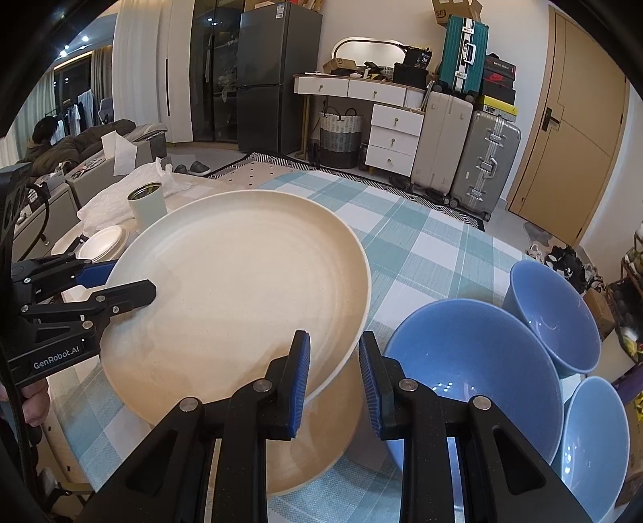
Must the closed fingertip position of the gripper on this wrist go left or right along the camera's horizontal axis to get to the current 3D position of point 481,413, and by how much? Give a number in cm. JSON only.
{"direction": "right", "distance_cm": 4.5}

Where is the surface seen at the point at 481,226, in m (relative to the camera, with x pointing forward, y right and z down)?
(1.633, 1.150, -0.410)

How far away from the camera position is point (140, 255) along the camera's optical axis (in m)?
0.17

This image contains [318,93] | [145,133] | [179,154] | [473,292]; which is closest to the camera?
[473,292]

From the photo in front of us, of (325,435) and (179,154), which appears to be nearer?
(325,435)

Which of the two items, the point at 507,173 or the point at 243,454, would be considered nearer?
the point at 243,454

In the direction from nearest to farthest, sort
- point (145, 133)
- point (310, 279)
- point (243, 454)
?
point (243, 454), point (310, 279), point (145, 133)

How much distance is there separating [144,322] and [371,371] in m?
0.18

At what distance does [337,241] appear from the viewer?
0.599 feet

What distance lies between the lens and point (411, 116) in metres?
1.50

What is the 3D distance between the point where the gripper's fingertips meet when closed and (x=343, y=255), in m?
0.07

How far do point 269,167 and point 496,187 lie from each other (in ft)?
6.32

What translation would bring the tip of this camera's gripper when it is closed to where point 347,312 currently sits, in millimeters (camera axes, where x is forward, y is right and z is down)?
(31, 8, -15)

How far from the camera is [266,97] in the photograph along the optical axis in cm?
179.5

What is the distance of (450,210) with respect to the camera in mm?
1749

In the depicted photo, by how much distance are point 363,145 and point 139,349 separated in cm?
231.5

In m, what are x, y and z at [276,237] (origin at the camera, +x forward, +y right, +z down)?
(0.195, -0.046, -0.034)

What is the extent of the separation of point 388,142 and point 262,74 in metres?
1.40

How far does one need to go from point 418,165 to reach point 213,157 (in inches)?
81.47

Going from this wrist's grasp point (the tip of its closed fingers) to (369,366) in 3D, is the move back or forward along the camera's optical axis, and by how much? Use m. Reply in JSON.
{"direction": "back", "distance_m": 0.039}

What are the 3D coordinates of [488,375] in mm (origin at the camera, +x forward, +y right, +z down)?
(209, 165, 102)

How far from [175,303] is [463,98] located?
2.10 m

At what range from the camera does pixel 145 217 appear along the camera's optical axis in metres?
0.43

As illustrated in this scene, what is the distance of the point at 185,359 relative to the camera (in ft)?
0.48

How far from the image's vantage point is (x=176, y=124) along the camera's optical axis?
2502mm

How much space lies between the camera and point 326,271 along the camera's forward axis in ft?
0.59

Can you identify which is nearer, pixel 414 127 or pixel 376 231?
pixel 376 231
